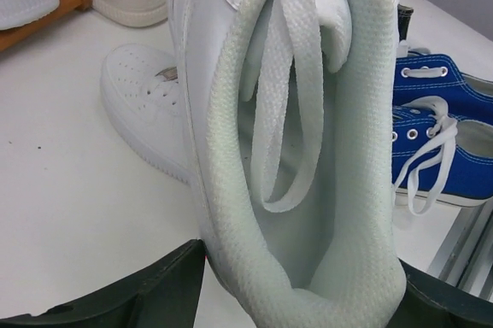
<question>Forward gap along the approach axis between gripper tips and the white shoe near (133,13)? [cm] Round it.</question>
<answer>31 cm</answer>
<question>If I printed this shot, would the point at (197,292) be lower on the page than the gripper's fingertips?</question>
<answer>Yes</answer>
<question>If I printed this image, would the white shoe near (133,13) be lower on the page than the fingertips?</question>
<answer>No</answer>
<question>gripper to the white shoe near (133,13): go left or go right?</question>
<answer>Left</answer>
